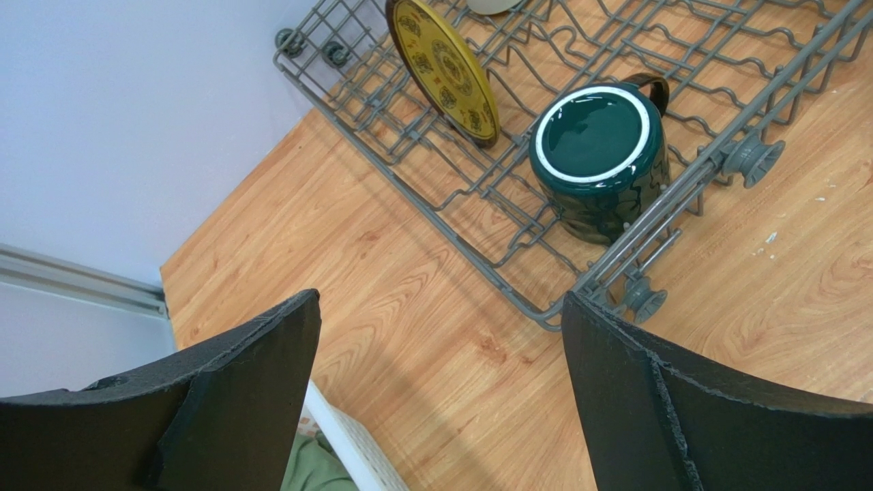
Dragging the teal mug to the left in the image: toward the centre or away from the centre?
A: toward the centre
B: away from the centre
A
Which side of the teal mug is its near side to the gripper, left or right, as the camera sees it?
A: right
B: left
B
